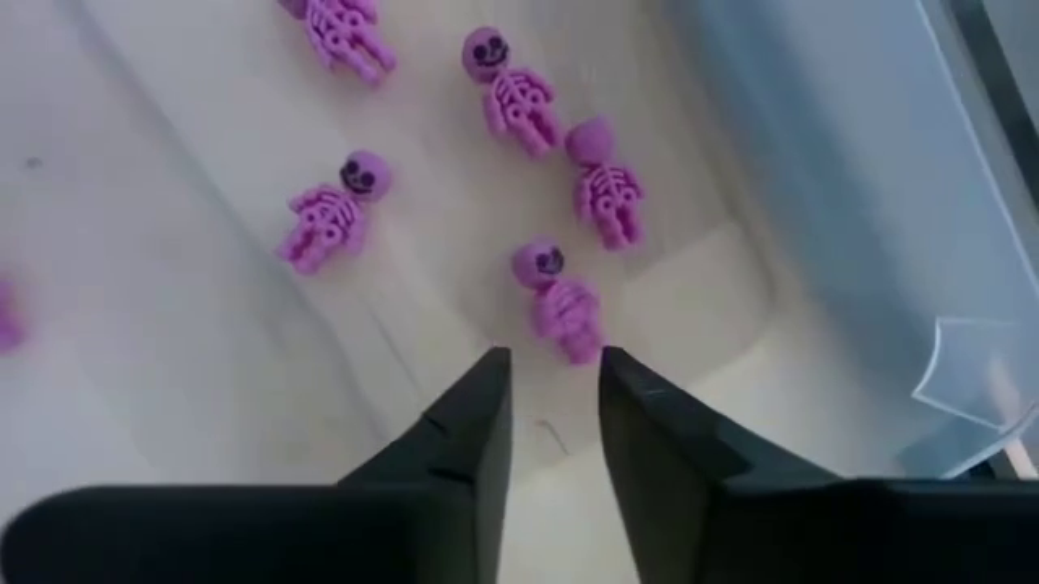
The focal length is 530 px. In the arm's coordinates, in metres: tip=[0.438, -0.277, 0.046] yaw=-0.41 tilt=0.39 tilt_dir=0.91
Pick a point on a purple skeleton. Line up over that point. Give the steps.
Purple skeleton: pixel (517, 98)
Going straight down, the gripper lands at: (537, 358)
Error right in the image ≈ -0.008 m
Error up in the image ≈ 0.068 m
Image right, in the arm's axes = (cos(yaw), sin(yaw)) = (cos(-0.41), sin(-0.41)) = (0.917, -0.399)
Image up, in the arm's axes = (-sin(yaw), cos(yaw)) = (0.399, 0.917)
Move = error right × image right + error up × image up = -0.008 × (0.917, -0.399) + 0.068 × (0.399, 0.917) = (0.020, 0.066) m
Target = tip + move = (0.438, -0.277) + (0.020, 0.066) = (0.458, -0.211) m
Length of the move = √(0.020² + 0.066²) = 0.069 m
Lined up before moving (within 0.02 m)? 0.069 ≥ 0.02, so no
